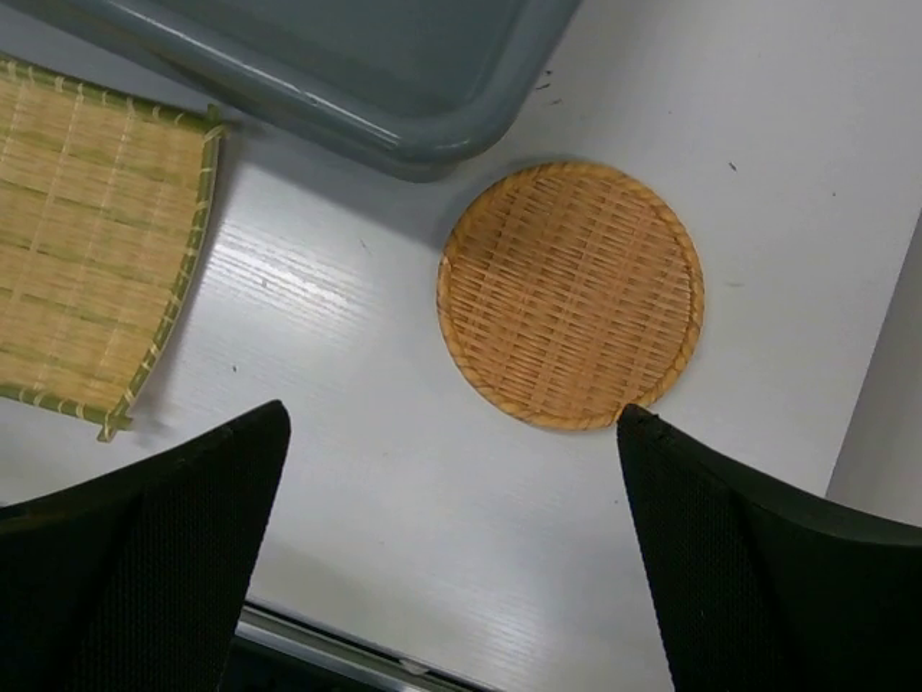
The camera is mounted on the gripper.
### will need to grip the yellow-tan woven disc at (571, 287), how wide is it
The physical width of the yellow-tan woven disc at (571, 287) comes out to 175 mm.

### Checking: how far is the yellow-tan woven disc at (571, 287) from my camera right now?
The distance between the lens and the yellow-tan woven disc at (571, 287) is 382 mm.

